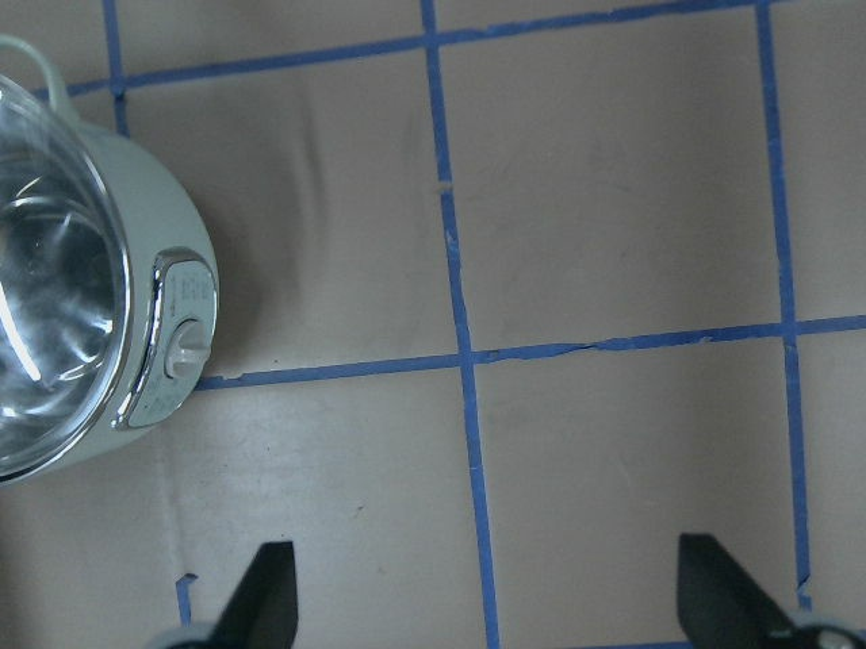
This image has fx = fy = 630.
How far is the lid from the tool's pointing line, up or down, in the wrist camera image? No need to be exact. Answer: Up 73 mm.
How far does the hand need to go straight ahead to be even with the lid? No need to be exact. Answer: Approx. 294 mm.
Looking at the image, is the lid situated on the gripper's left or right? Answer: Left.
